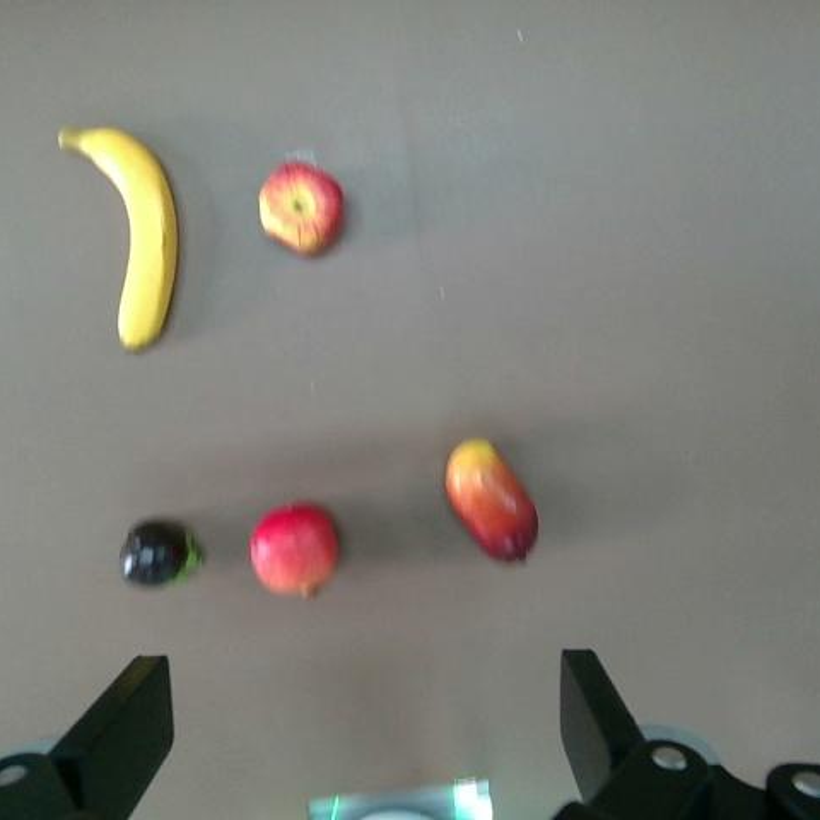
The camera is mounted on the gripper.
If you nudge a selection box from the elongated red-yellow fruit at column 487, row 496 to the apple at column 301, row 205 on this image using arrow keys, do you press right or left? Left
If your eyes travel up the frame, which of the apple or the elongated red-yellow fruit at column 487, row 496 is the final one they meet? The apple
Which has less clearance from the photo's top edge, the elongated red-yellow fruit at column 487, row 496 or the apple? The apple
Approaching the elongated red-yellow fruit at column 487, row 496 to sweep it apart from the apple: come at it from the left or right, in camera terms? Left
